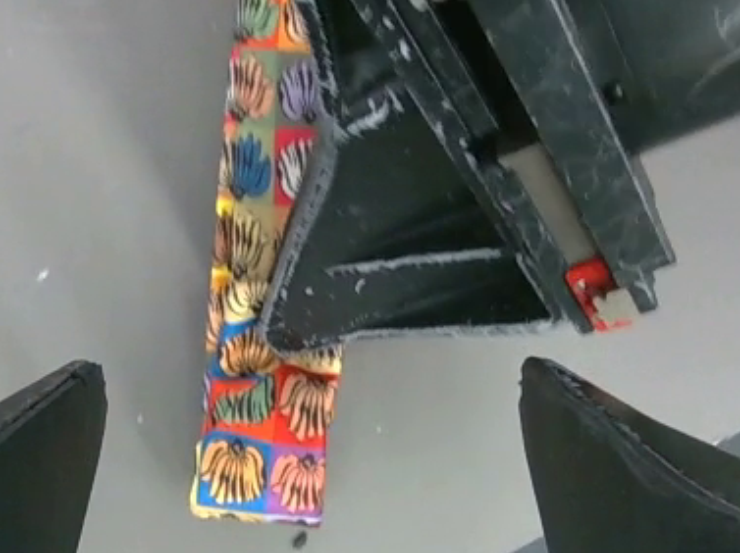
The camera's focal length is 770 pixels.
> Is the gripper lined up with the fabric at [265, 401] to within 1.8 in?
No
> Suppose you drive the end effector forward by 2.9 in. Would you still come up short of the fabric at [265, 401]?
No
